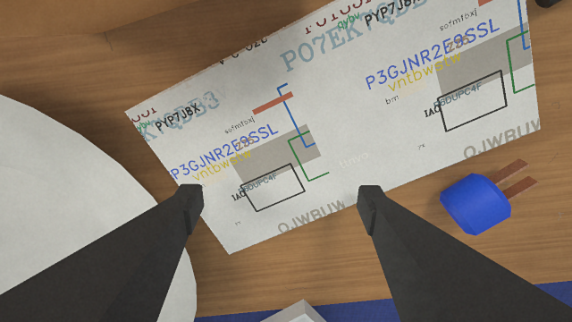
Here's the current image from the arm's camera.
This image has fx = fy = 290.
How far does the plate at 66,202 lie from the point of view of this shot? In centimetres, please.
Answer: It's roughly 15.5cm from the lens.
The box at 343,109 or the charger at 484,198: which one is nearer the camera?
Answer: The box.
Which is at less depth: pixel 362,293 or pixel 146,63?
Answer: Pixel 146,63 is in front.
